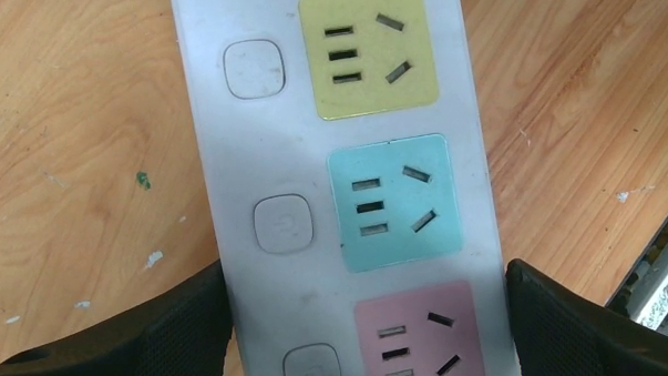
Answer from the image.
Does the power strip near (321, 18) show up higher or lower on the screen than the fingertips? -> Higher
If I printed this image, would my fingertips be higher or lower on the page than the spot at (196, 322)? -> Higher
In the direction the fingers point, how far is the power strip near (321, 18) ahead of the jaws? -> 3.7 centimeters
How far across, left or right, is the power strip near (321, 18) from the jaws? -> Left: 1.5 centimeters
